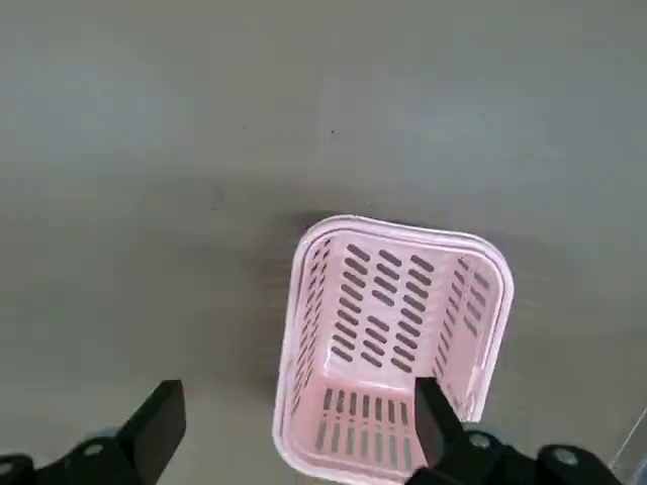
Q: Please tell me the depth of the spot at (328, 279) as seen from the camera. Tell me briefly.
A: Around 51.2 cm.
Q: Judging from the image, how far is the spot at (328, 279) from the spot at (422, 221)? Answer in a sentence.
A: It comes to 14.1 cm.
Q: whether the spot at (50, 155) is farther from the viewer than the spot at (496, 453)
Write 1 for yes and 0 for no.
A: 1
Q: What's the range from the camera to the spot at (422, 221)? Answer in a sentence.
A: Its depth is about 48.9 cm.
Q: In this photo, does the spot at (286, 101) lie less than 28 cm from the point the shot was taken from? Write 1 for yes and 0 for no.
A: 0
Q: How far does the camera sit from the spot at (515, 137)? Tell me briefly.
A: Close to 45.6 cm.
